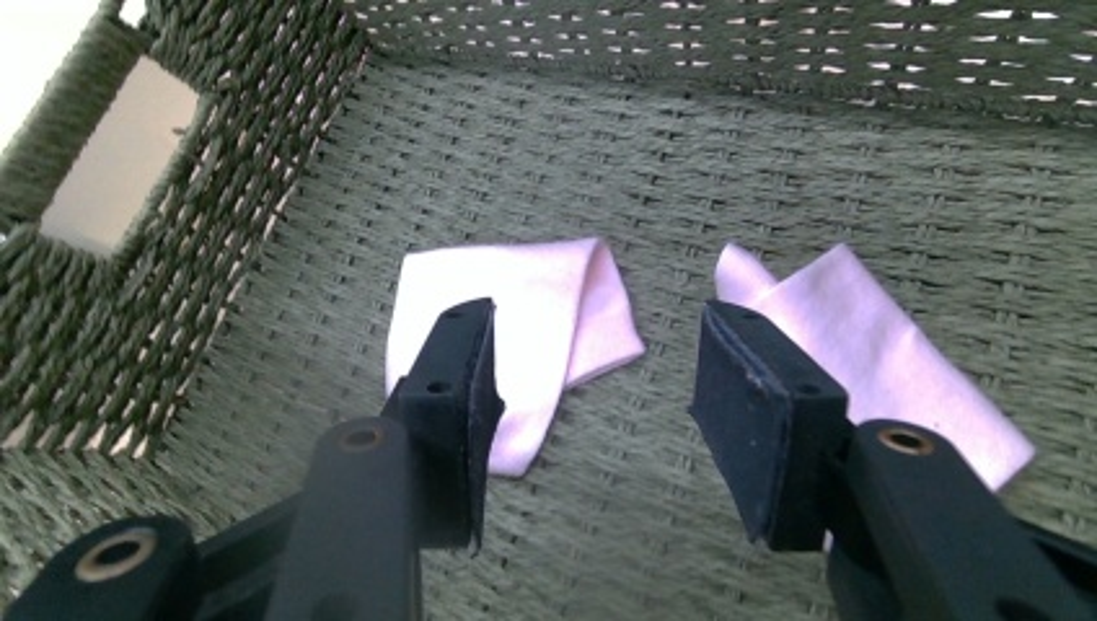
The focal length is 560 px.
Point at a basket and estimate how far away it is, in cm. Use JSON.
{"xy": [787, 125], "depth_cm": 22.3}
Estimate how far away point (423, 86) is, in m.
0.296
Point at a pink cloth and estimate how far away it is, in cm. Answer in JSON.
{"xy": [829, 304], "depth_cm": 17.1}
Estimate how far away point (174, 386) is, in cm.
27.2
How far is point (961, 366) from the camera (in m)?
0.178
